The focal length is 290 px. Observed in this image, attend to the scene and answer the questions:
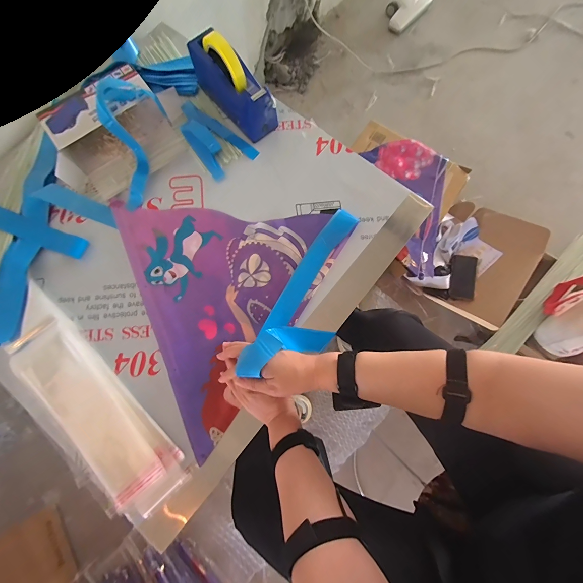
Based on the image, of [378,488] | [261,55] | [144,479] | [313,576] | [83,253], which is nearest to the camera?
[313,576]

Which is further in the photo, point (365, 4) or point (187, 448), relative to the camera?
point (365, 4)

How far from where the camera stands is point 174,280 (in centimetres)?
55.4

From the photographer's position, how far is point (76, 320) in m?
0.536

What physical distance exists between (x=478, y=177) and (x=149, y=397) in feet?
4.066

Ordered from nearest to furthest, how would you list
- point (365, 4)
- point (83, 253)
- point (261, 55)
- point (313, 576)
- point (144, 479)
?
point (313, 576) → point (144, 479) → point (83, 253) → point (261, 55) → point (365, 4)

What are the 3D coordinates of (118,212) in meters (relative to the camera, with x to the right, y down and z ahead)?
(-0.357, -0.164, 0.589)

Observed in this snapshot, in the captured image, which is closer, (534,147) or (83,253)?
(83,253)

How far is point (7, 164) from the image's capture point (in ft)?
2.004

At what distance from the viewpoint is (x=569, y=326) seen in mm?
722

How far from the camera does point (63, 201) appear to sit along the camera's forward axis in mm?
572

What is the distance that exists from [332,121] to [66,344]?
3.954 feet

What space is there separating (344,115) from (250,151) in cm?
77.1

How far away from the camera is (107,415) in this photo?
491 millimetres

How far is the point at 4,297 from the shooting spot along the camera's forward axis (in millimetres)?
535

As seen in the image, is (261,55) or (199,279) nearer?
(199,279)

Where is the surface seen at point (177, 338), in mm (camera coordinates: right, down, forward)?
(-206, 86, 517)

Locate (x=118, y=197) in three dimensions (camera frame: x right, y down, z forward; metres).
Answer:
(-0.361, -0.195, 0.594)

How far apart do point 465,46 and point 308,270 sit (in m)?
1.511

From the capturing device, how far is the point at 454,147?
1055 mm

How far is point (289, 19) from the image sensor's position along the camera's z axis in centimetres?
104.5

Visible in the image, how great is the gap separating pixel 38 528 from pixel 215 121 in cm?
119.4

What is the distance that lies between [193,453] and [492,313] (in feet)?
3.071
